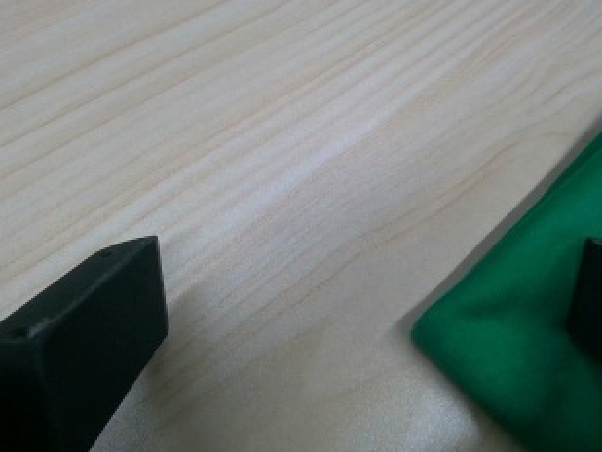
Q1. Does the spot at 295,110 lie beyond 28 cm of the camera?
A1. No.

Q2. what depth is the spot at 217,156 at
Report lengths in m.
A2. That's 0.121 m.

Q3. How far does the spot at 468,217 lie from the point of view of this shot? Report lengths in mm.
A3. 109 mm from the camera.

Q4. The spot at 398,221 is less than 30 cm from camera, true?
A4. Yes.

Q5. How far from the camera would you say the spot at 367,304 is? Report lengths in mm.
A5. Approximately 99 mm.

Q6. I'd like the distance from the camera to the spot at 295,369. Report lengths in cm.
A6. I'd say 9.3 cm.

